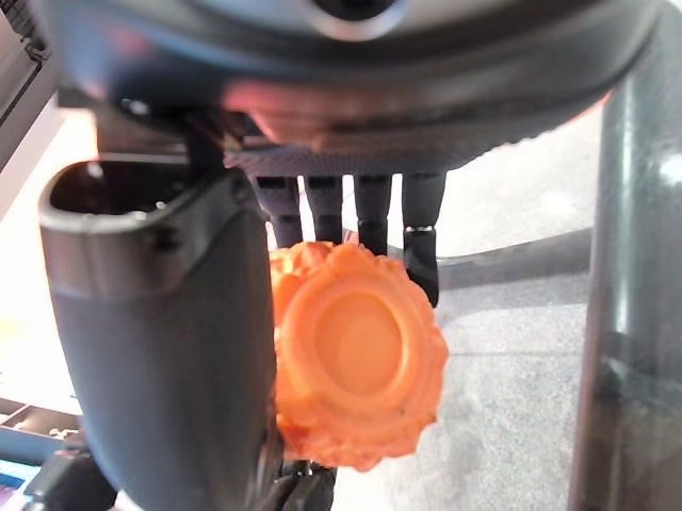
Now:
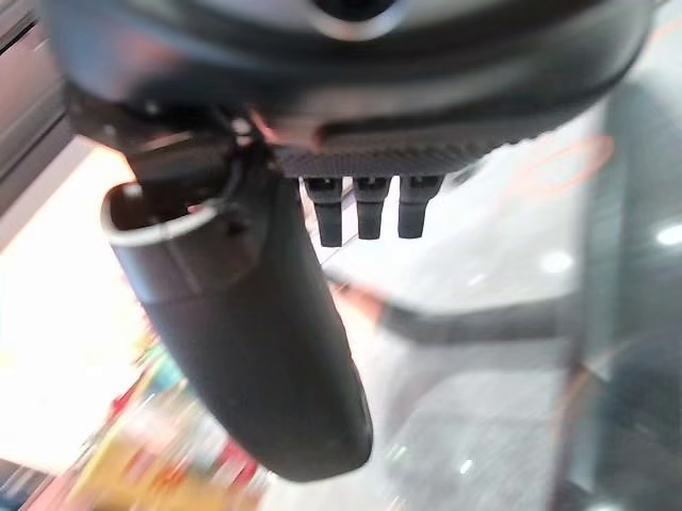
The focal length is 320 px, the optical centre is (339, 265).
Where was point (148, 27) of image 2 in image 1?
on the gripper
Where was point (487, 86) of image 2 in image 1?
on the gripper
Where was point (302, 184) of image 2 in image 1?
on the gripper
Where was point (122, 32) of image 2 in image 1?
on the gripper
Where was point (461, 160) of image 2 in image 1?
on the gripper
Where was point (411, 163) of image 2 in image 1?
on the gripper
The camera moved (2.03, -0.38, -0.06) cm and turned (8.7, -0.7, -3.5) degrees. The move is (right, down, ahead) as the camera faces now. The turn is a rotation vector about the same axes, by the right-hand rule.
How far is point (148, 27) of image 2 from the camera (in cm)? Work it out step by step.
Match in image 1: it moves with the camera, so can't triangulate
Estimated depth ≈ 3.8 cm
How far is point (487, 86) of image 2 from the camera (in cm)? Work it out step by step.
Match in image 1: it moves with the camera, so can't triangulate
Estimated depth ≈ 4.5 cm
